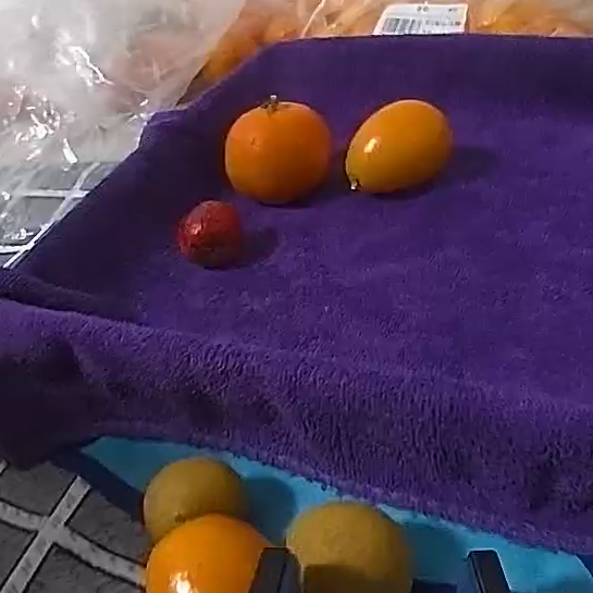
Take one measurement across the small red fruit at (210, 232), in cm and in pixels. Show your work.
Physical span ~ 2.3 cm
Endpoints: (210, 200), (210, 267)
Span in pixels = 267 - 200 = 67 px
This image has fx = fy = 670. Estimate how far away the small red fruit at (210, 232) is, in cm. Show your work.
Depth = focal length * physical span / span in pixels = 670 * 2.3 / 67 = 23.0 cm
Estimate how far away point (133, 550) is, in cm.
16.3
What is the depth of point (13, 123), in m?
0.327
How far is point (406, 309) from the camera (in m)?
0.198
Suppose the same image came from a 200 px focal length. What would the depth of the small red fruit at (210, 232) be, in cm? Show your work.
Depth = focal length * physical span / span in pixels = 200 * 2.3 / 67 = 6.9 cm
